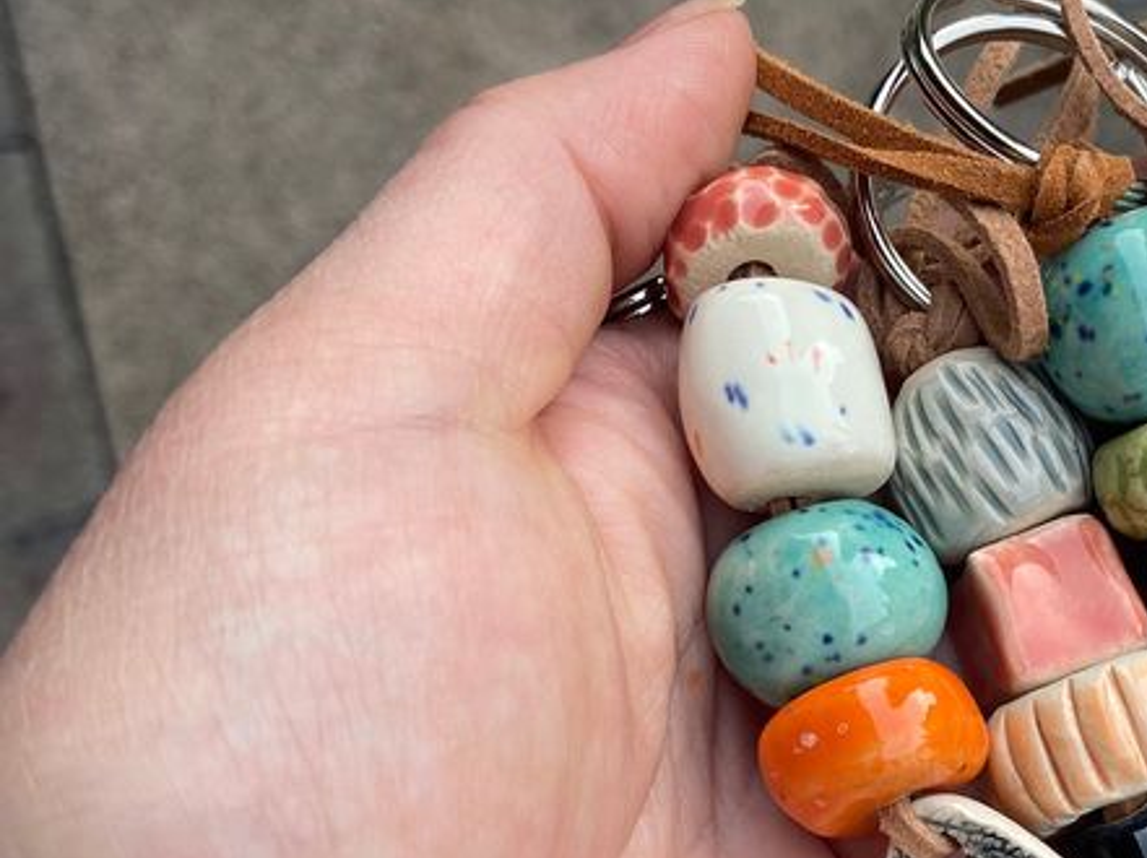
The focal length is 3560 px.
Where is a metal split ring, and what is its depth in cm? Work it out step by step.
Pixel: (984, 128)
Endpoints: (854, 178), (1132, 24)
Apparent size = √((1132 - 854)² + (178 - 24)²) = 318 px
True size ≈ 2.9 cm
Depth = focal length · true size / apparent size = 3560 · 2.9 / 318 = 32.5 cm
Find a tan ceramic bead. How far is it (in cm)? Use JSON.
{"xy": [1106, 737], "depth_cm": 30.2}
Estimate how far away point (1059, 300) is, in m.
0.31
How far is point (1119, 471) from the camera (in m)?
0.31
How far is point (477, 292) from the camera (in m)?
0.30
